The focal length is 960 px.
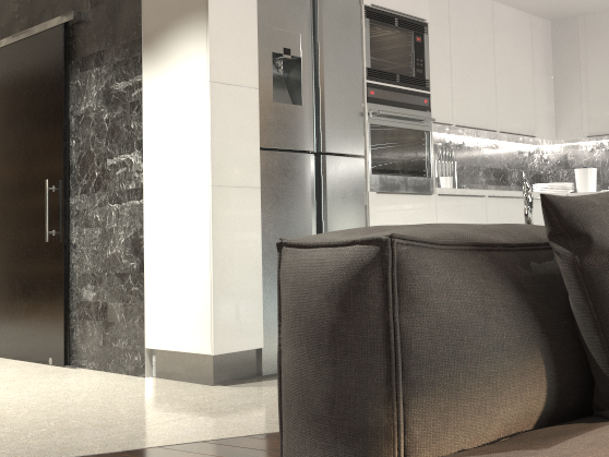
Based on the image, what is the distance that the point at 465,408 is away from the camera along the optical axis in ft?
4.27

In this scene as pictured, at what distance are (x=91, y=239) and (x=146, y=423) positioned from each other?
79.8 inches

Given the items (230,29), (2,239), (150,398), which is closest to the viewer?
(150,398)

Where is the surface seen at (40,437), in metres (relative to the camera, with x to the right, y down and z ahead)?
(-0.94, 0.75, 3.67)

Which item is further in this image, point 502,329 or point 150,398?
point 150,398

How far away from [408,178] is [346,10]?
1110 mm

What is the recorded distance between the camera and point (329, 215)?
5338 millimetres

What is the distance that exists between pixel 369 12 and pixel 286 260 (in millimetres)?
4451

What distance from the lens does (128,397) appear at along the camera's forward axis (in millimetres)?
4527

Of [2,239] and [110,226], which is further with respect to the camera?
[2,239]

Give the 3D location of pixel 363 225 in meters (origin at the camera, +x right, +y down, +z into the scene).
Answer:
(0.35, -0.02, 5.59)

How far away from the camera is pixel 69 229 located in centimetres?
586

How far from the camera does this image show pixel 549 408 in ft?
4.51

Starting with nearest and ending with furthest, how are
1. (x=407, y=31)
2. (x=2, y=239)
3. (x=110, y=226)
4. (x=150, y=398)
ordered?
(x=150, y=398) → (x=110, y=226) → (x=407, y=31) → (x=2, y=239)

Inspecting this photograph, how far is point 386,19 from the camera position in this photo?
5.81m

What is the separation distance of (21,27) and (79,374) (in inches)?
93.1

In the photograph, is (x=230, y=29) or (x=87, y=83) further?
(x=87, y=83)

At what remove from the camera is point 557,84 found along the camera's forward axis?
790cm

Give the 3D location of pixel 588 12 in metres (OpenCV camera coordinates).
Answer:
(2.34, -1.78, 7.62)

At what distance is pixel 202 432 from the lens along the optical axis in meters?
3.59

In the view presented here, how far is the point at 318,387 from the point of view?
1.36 metres

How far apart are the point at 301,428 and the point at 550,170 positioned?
7285mm

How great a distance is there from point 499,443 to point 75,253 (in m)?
4.77
